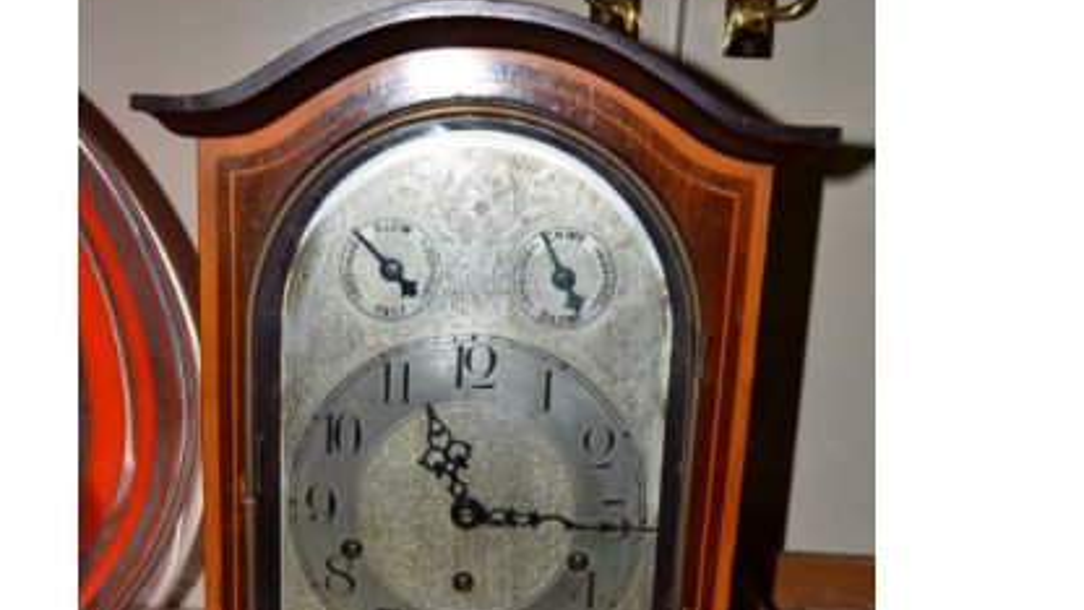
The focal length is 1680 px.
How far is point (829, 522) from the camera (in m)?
0.980
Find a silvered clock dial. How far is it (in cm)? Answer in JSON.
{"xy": [475, 423], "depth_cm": 72.2}
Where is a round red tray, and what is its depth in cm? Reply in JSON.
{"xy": [131, 389], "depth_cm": 86.8}
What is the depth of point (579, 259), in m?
0.701
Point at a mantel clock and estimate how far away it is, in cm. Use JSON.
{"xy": [470, 447], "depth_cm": 72.4}
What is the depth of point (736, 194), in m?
0.686
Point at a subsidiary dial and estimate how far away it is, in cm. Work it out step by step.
Position in the image: (389, 267)
Endpoints: (373, 220), (407, 316)
Size in the image = √((407 − 373)² + (316 − 220)²) = 102 px
Physical size ≈ 4.3 cm
Depth = focal length × physical size / size in the image = 1680 × 4.3 / 102 = 70.8 cm
